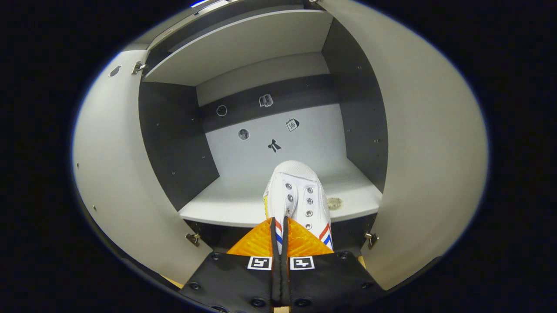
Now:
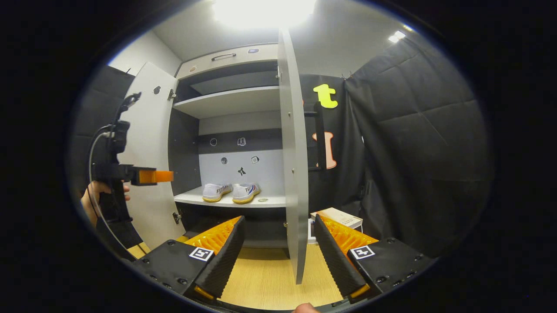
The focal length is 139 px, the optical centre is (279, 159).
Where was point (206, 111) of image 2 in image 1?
[196, 71]
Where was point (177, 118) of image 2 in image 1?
[154, 94]
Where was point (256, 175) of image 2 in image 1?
[298, 148]
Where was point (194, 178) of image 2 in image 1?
[205, 168]
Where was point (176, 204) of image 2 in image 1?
[187, 223]
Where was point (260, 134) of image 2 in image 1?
[292, 85]
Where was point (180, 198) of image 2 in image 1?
[189, 213]
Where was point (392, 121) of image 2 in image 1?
out of view
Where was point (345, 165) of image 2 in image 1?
hidden
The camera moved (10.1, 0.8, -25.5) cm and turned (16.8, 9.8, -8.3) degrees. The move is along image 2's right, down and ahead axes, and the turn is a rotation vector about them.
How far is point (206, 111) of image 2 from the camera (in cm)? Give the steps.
Same point in image 1: (196, 71)
Lens distortion: too large to triangulate
Depth ≈ 58.2 cm
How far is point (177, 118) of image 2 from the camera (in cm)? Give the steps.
Same point in image 1: (154, 94)
Lens distortion: too large to triangulate
Depth ≈ 48.0 cm
